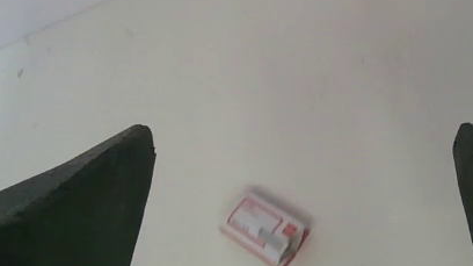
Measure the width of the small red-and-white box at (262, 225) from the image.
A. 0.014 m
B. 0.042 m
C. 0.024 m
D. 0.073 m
B.
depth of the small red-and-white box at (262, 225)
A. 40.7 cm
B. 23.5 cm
A.
